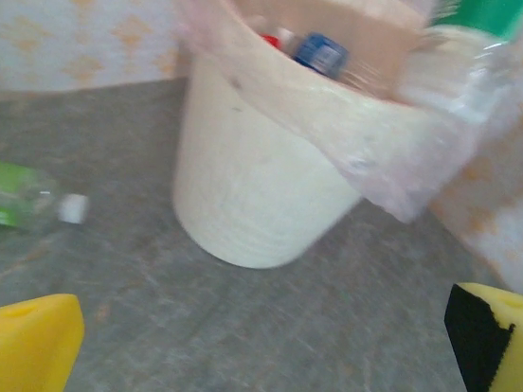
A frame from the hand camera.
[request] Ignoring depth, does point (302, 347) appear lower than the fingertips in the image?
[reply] yes
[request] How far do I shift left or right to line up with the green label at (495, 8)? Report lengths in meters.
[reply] right 0.151 meters
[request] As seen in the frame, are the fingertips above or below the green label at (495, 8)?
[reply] below
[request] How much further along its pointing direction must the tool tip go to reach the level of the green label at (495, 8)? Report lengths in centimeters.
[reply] approx. 19.5 centimeters
